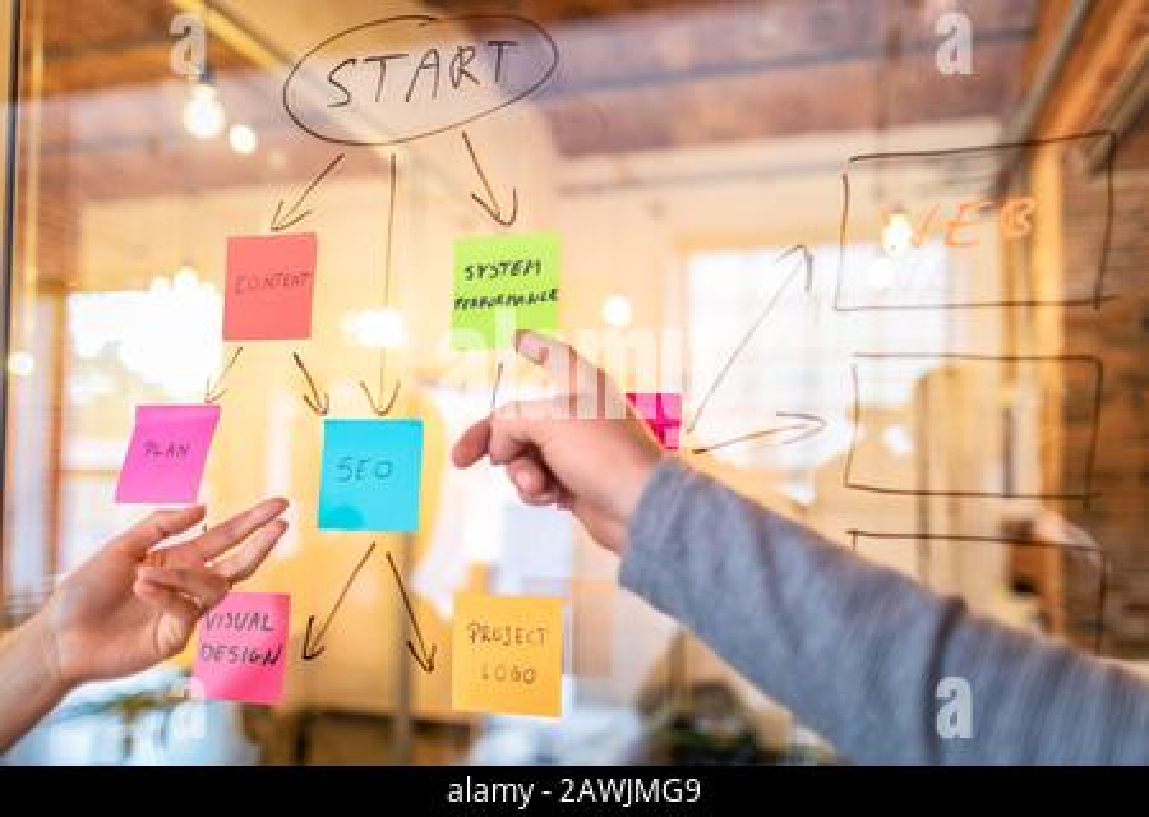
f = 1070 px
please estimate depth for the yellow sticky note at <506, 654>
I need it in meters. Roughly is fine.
Looks like 0.71 meters.
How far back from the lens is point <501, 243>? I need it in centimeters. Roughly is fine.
Approximately 73 centimeters.
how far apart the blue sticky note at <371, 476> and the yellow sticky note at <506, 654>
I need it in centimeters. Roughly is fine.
It's about 15 centimeters.
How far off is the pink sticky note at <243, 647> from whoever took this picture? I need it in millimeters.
About 751 millimeters from the camera.
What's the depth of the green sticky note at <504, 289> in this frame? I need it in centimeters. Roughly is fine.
It's roughly 72 centimeters from the lens.
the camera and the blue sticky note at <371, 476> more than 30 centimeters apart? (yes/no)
Yes
